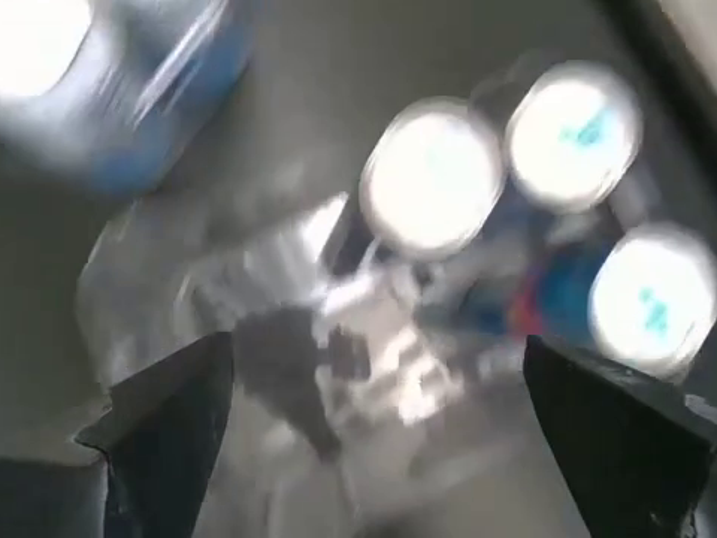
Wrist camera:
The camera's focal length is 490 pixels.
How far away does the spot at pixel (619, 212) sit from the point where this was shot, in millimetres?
~365 mm
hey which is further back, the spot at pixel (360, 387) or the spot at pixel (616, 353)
The spot at pixel (360, 387)
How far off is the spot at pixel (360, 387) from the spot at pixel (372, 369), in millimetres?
~14 mm
